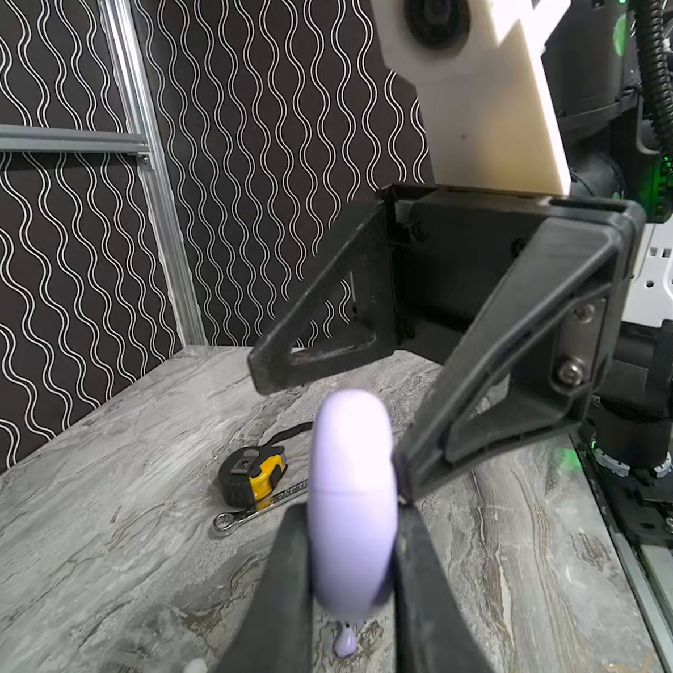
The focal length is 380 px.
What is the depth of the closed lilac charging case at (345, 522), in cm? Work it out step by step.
Physical span: about 1.9 cm
Endpoints: (307, 522), (398, 522)
Span in pixels = 398 - 307 = 91 px
Depth = focal length * physical span / span in pixels = 380 * 1.9 / 91 = 7.9 cm
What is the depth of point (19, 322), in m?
0.560
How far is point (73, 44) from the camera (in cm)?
64.3
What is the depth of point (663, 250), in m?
0.343
